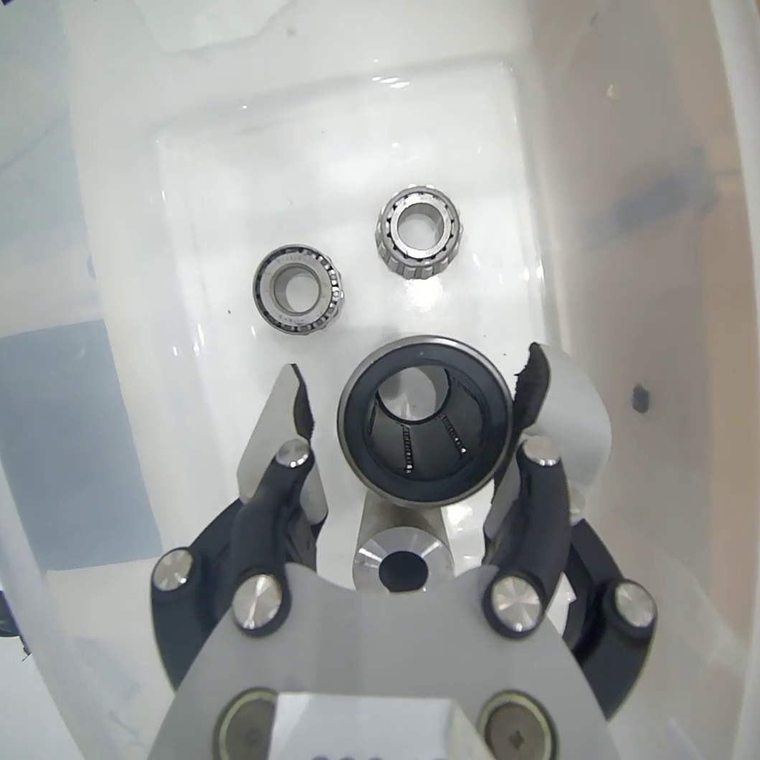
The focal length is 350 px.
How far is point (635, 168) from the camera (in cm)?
9.7
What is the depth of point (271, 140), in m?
0.154
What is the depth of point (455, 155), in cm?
15.4
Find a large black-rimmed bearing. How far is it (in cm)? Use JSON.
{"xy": [296, 283], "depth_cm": 15.3}
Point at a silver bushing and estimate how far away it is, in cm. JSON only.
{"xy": [418, 233], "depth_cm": 15.3}
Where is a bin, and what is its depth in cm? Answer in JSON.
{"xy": [137, 149], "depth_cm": 15.3}
